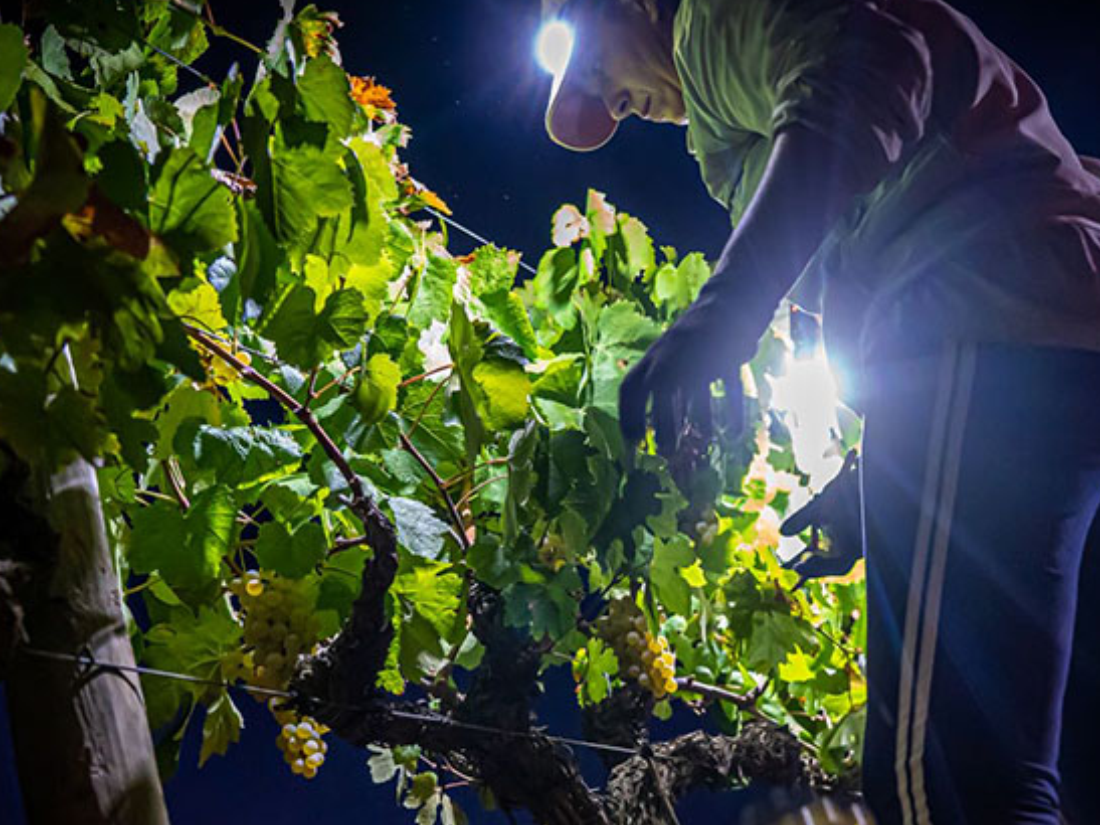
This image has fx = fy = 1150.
Edge to edge, the white grape bunch @ (278, 656) spans 11cm.
As far as I can tell, the white grape bunch @ (278, 656) is 142cm from the camera.
The length of the white grape bunch @ (278, 656) is about 27cm.
